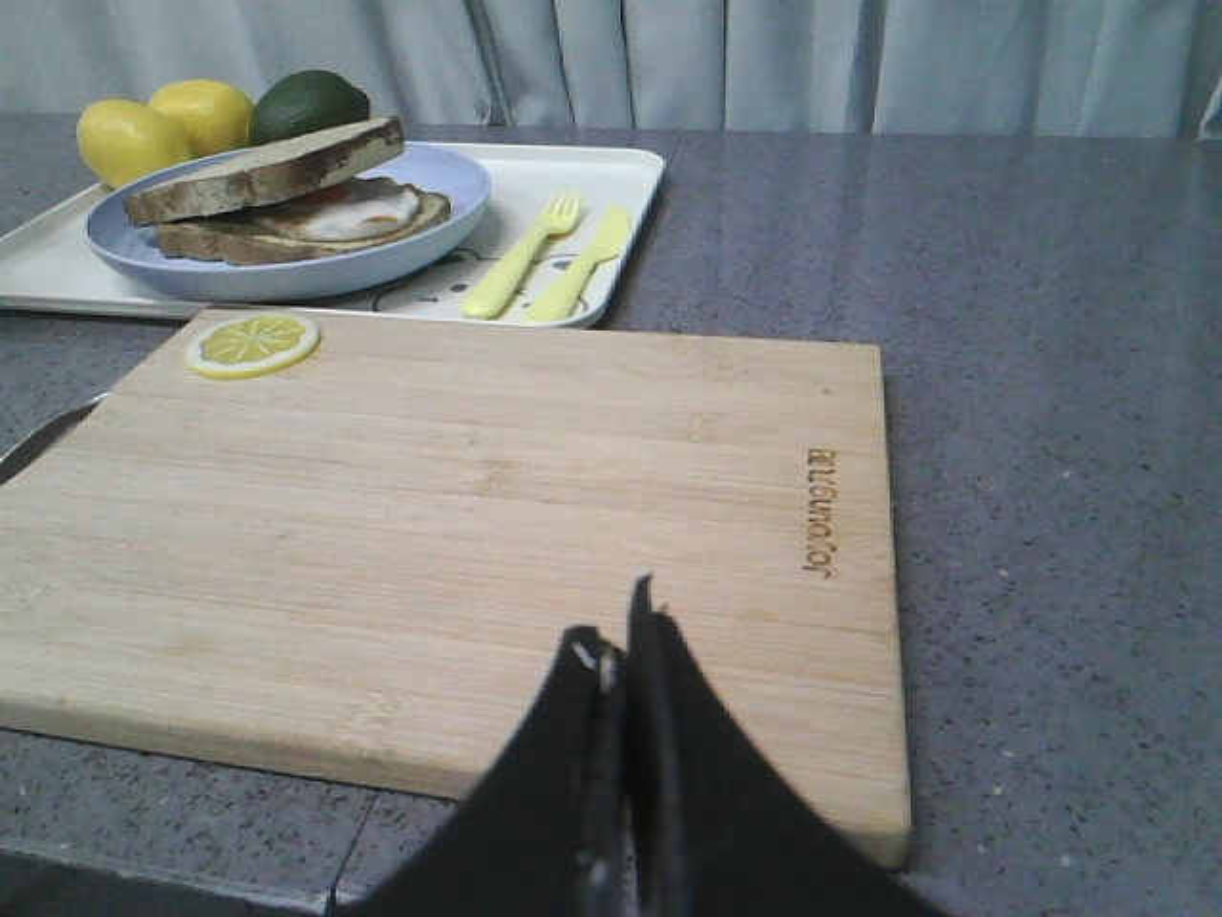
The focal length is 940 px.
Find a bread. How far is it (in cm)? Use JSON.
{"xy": [281, 170], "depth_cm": 47.8}
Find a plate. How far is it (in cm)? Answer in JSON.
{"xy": [430, 167], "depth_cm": 62.4}
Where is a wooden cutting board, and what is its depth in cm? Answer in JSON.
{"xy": [319, 568], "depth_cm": 31.3}
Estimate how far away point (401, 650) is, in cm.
28.2
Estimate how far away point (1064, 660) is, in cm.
29.0
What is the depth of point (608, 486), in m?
0.34
